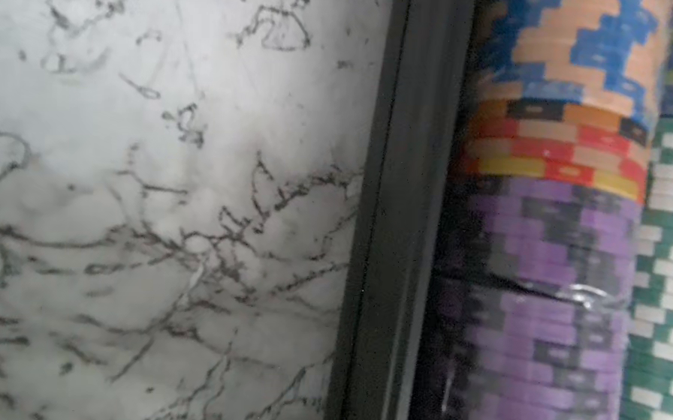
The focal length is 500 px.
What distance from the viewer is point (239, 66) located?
0.308ft

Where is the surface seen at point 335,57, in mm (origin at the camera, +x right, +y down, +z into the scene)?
(0, -29, 102)

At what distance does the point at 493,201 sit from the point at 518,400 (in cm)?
3.1

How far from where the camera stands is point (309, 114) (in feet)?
0.330

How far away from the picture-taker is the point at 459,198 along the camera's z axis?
9.4 centimetres

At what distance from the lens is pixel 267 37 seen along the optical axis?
9.6 centimetres

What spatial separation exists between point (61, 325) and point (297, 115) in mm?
54

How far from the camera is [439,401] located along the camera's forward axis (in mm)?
87

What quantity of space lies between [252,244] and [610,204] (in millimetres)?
64

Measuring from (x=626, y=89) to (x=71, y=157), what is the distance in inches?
3.78

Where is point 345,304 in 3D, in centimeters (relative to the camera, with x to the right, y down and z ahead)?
(0.2, 1.8, 10.5)

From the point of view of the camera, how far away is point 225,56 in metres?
0.093

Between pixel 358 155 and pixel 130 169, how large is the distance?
0.146ft

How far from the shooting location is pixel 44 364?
0.083 meters

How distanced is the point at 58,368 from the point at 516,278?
0.254 ft

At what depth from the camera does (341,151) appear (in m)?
0.104

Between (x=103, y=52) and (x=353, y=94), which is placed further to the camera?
(x=353, y=94)

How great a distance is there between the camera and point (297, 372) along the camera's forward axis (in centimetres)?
10.2

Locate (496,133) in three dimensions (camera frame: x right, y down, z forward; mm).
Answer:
(29, -13, 91)
